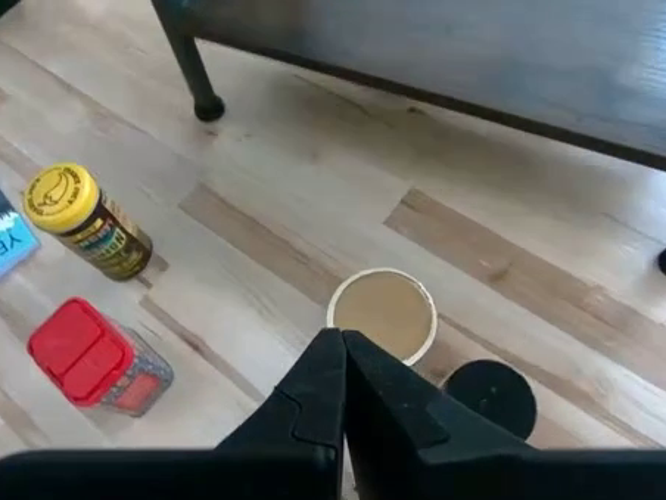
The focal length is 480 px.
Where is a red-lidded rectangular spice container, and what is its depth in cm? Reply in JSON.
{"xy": [93, 356], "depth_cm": 29.8}
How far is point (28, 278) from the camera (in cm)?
41.9
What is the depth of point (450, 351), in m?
0.35
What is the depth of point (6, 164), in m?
0.47
